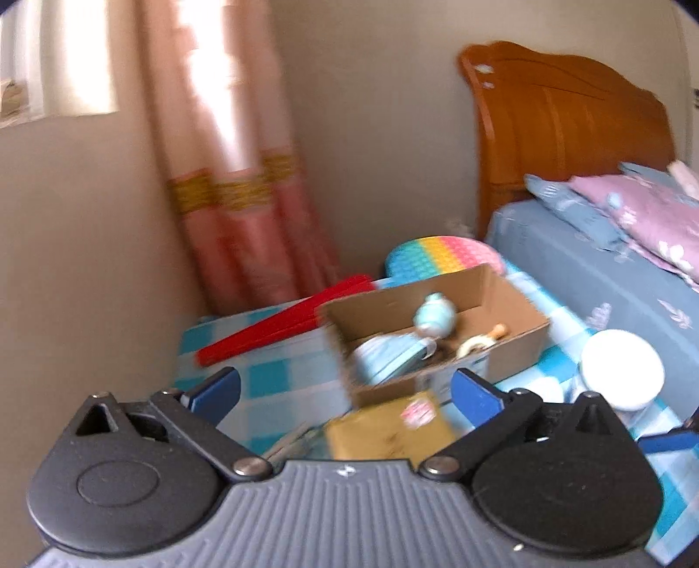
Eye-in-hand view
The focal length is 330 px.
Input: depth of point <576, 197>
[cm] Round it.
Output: 84 cm.
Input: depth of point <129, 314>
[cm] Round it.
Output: 32 cm.
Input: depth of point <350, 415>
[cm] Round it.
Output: 25 cm.
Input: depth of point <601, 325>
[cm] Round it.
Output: 64 cm.
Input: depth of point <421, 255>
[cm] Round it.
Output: 56 cm.
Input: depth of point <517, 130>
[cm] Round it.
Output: 94 cm.
